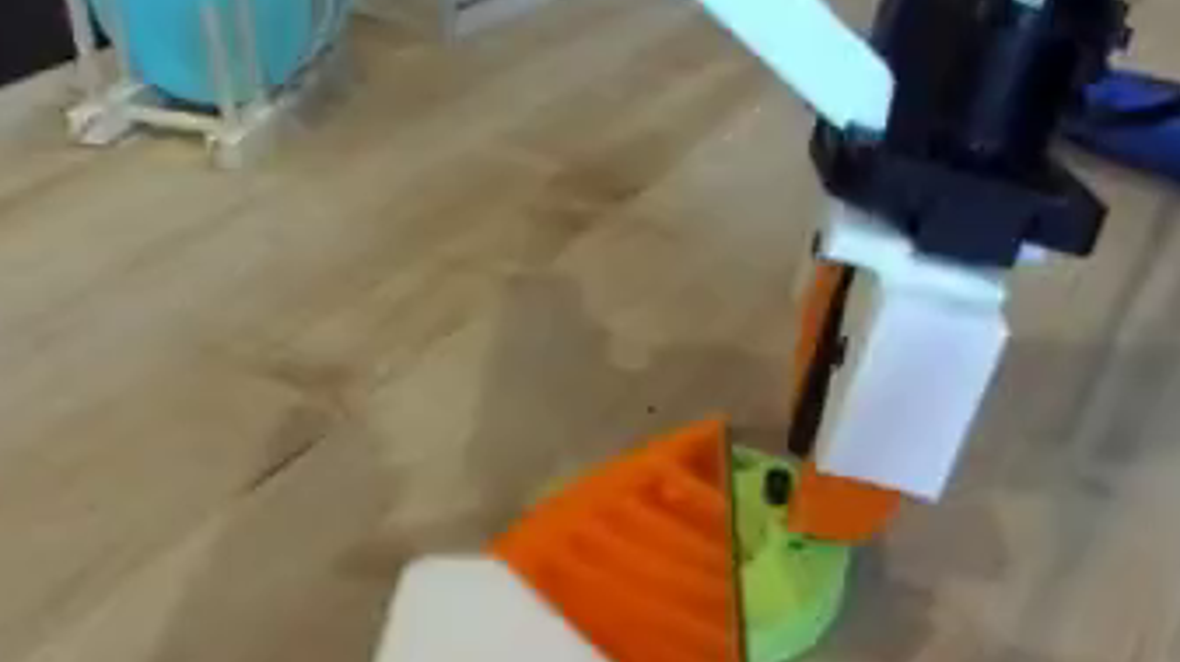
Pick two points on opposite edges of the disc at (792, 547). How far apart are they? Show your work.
Real size ≈ 6.1 cm
Opposite edges: (787, 457), (800, 656)
Size in pixels = √((800 − 787)² + (656 − 457)²) = 199 px
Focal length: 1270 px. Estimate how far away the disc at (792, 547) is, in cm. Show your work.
Distance = focal length × real size ÷ size in pixels = 1270 × 6.1 ÷ 199 = 38.9 cm
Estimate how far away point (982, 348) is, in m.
0.329
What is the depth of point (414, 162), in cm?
60.4
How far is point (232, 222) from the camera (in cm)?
54.8
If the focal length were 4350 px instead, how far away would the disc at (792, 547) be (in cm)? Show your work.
Distance = focal length × real size ÷ size in pixels = 4350 × 6.1 ÷ 199 = 133.3 cm
